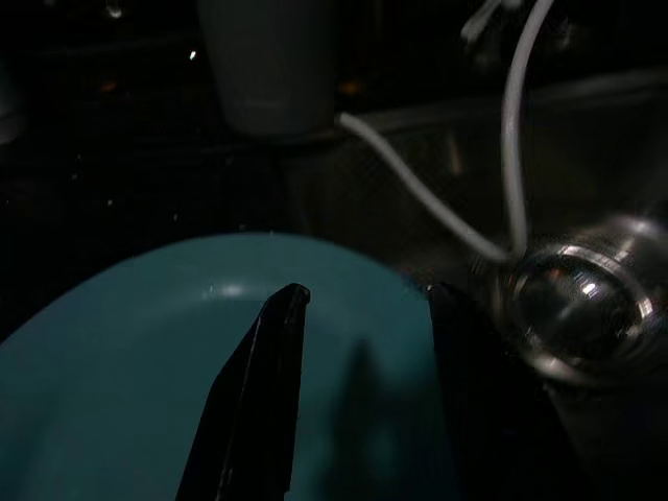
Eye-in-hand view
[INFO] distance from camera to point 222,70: 0.342 m
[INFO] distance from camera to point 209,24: 0.319 m
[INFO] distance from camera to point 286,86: 0.342 m
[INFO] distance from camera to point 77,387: 0.184 m
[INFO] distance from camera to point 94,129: 0.384 m
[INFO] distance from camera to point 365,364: 0.182 m
